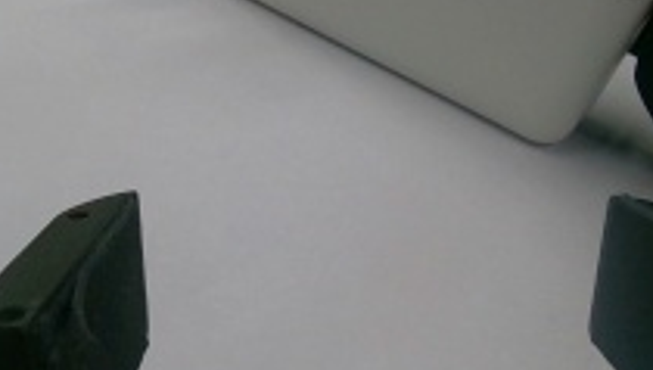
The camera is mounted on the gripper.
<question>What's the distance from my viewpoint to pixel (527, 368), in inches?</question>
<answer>It's about 9.2 inches away.</answer>
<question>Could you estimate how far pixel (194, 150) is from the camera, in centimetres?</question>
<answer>That's 28.6 centimetres.</answer>
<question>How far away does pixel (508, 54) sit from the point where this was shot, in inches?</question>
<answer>The camera is 14.2 inches from pixel (508, 54).</answer>
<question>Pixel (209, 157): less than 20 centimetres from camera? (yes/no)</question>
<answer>no</answer>
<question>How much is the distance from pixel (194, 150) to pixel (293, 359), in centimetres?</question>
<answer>Somewhere around 11.4 centimetres.</answer>
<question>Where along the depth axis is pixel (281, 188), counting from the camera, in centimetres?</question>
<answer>28.1 centimetres, roughly.</answer>
